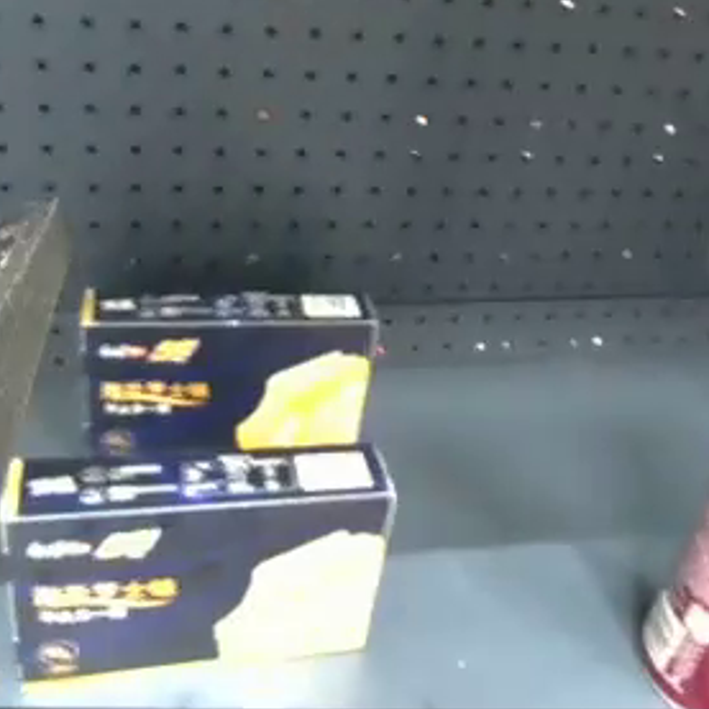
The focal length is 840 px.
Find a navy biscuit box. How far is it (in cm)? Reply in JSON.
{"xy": [190, 559], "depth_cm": 39.0}
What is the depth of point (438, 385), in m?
0.630
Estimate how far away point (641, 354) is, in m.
0.700
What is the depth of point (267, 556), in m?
0.398
